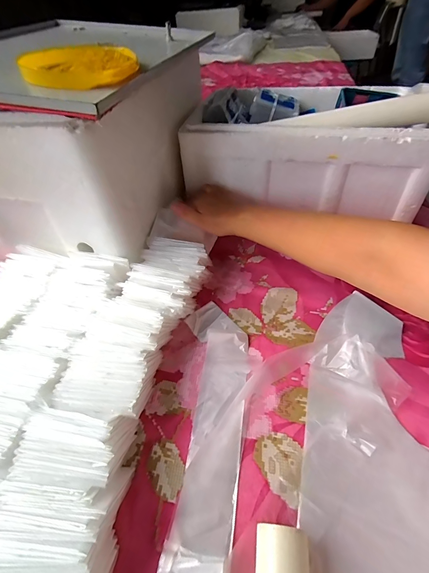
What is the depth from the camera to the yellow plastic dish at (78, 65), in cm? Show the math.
Edge pixels: (20, 73), (139, 63)
Real size across the view ≈ 13.9 cm
Size in the image = √((139 - 20)² + (73 - 63)²) = 119 px
Focal length ≈ 290 px
Distance from the camera = focal length × real size / size in the image = 290 × 13.9 / 119 = 33.9 cm
